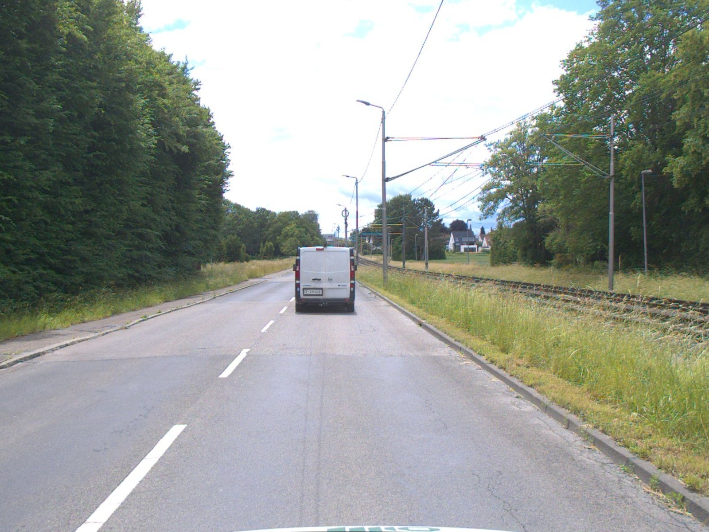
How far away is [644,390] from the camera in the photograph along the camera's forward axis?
7.00 meters

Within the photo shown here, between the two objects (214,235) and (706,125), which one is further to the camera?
(214,235)

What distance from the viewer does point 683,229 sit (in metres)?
43.9

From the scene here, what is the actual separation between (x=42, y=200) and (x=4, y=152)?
288cm

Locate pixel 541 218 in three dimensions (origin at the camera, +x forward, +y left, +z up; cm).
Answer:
(6944, -1813, 439)

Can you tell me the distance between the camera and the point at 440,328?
608 inches

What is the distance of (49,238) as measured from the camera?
24100 millimetres

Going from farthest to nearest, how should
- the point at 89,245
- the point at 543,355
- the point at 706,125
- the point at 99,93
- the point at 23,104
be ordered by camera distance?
the point at 706,125, the point at 89,245, the point at 99,93, the point at 23,104, the point at 543,355

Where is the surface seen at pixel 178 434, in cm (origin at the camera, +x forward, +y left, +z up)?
(621, 153, -140)

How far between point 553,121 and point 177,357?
4486 centimetres

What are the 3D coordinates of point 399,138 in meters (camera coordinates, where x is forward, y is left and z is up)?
(35.33, -2.22, 6.03)

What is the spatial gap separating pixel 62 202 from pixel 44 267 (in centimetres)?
243

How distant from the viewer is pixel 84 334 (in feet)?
51.5

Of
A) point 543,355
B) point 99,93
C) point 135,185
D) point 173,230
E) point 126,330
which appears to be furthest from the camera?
point 173,230

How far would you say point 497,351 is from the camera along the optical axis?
1117cm

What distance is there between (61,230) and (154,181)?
11.0 meters

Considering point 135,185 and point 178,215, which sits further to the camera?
point 178,215

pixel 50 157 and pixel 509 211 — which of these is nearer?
pixel 50 157

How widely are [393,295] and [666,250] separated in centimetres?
2570

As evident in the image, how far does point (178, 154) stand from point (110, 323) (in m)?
23.2

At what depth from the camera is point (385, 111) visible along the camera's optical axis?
35.7 meters

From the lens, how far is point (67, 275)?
2536 cm

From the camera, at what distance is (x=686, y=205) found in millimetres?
39100
